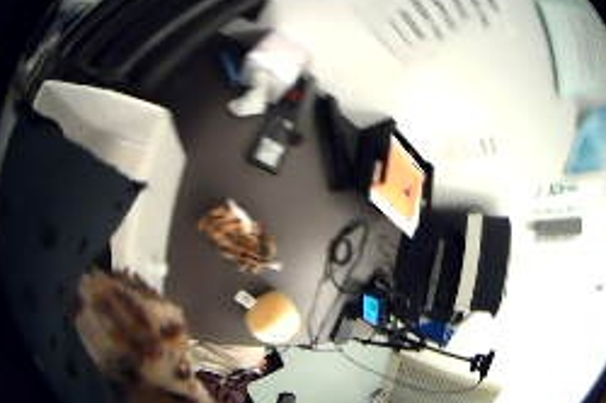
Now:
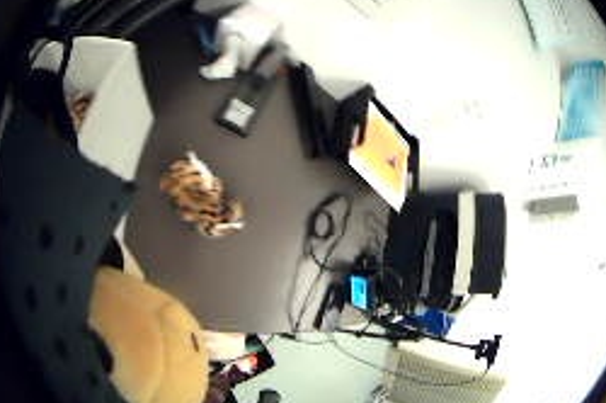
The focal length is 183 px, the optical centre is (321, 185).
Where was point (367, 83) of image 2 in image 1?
[390, 117]
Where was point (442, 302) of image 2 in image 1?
[444, 316]
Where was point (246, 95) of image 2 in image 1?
[275, 133]
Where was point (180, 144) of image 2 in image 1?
[215, 185]
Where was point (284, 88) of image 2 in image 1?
[311, 120]
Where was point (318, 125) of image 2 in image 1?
[342, 158]
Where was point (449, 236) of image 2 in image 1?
[455, 256]
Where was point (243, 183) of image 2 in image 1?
[275, 219]
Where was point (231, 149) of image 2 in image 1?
[263, 187]
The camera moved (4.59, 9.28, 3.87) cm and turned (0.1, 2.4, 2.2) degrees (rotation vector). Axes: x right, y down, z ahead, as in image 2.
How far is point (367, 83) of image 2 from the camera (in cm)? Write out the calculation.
In image 1: (390, 117)
Lens distortion: too large to triangulate
Estimated depth ≈ 53.1 cm
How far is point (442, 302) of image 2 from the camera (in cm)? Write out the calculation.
In image 1: (444, 316)
Lens distortion: too large to triangulate
Estimated depth ≈ 70.9 cm
